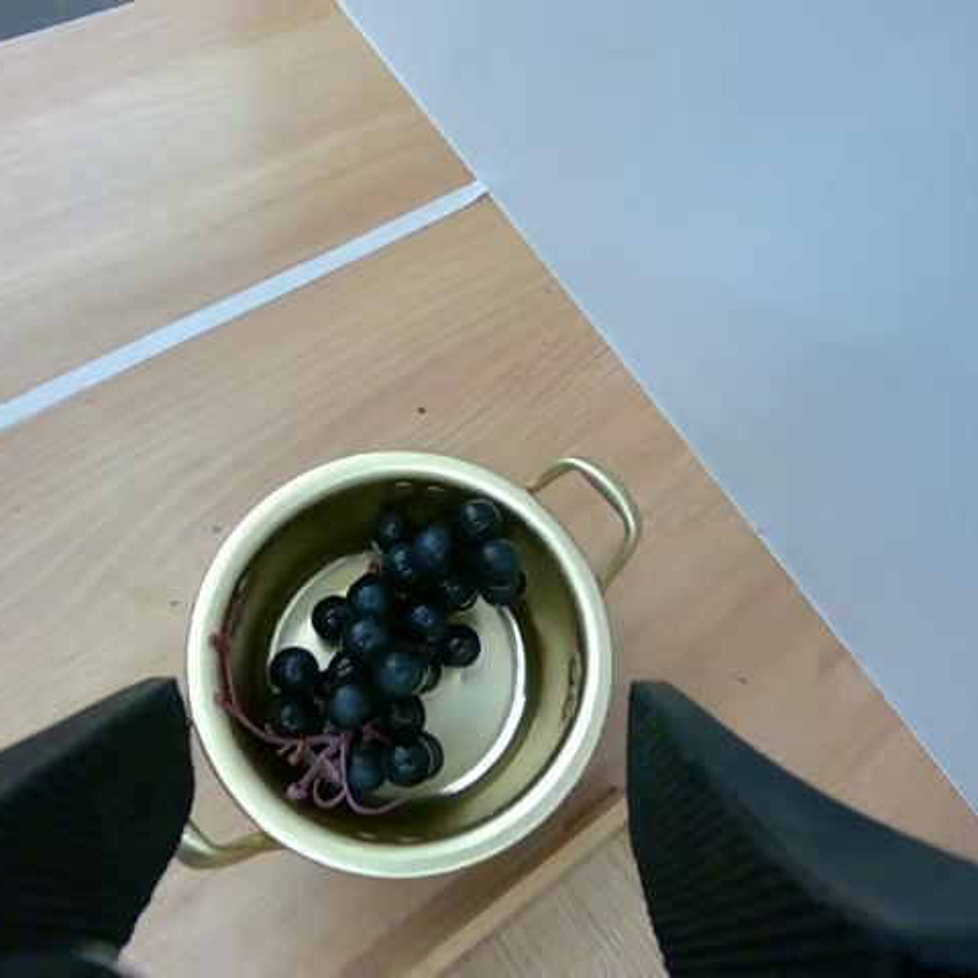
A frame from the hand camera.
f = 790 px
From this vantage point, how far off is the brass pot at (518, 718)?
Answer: roughly 36.2cm
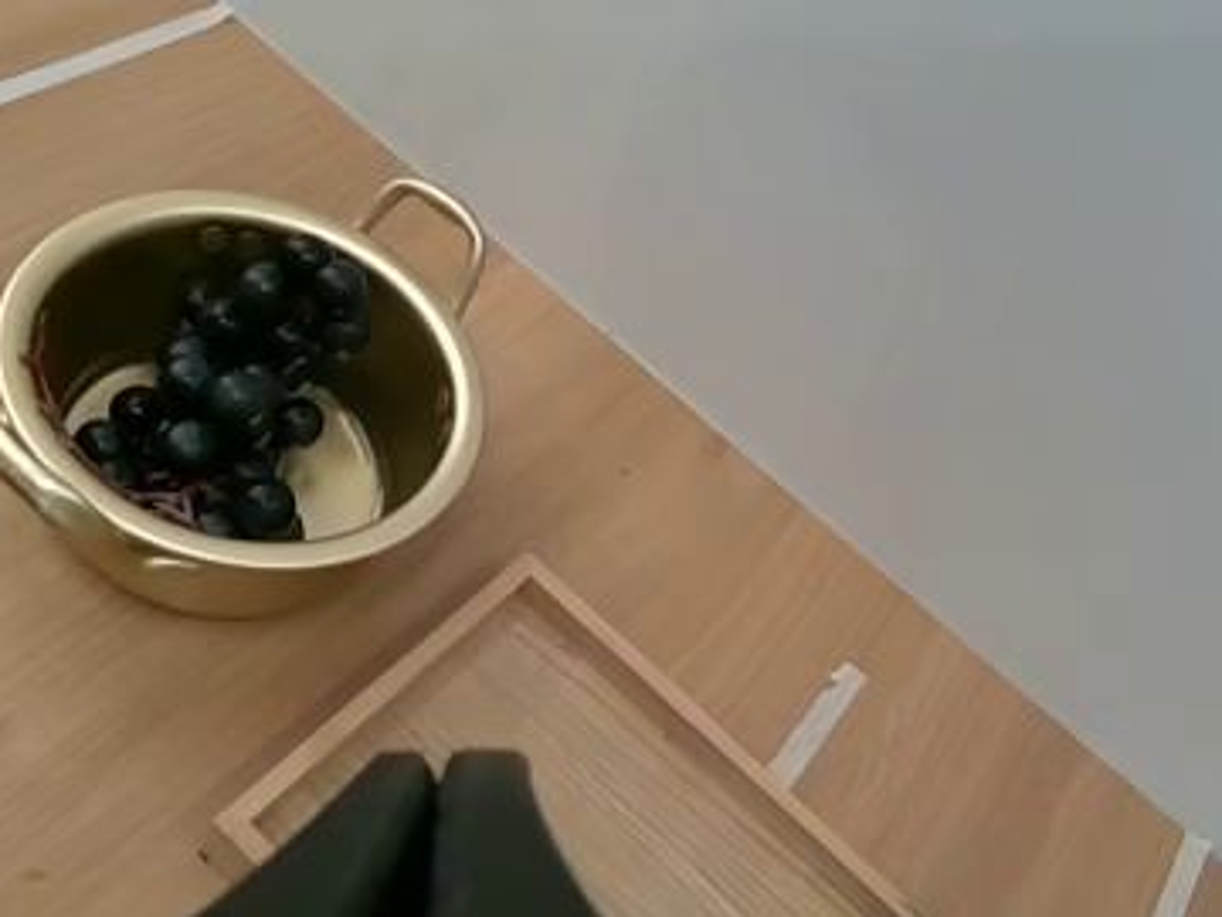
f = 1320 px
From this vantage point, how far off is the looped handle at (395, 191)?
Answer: roughly 51.1cm
